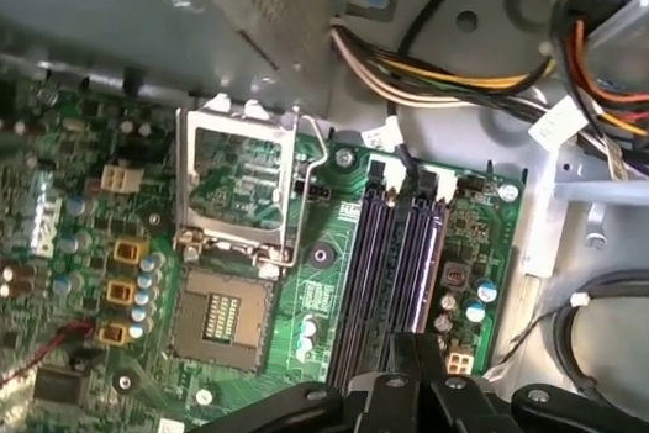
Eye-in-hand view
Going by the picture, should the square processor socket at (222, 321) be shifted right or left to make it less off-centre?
right

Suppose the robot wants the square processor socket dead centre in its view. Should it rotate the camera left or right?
left

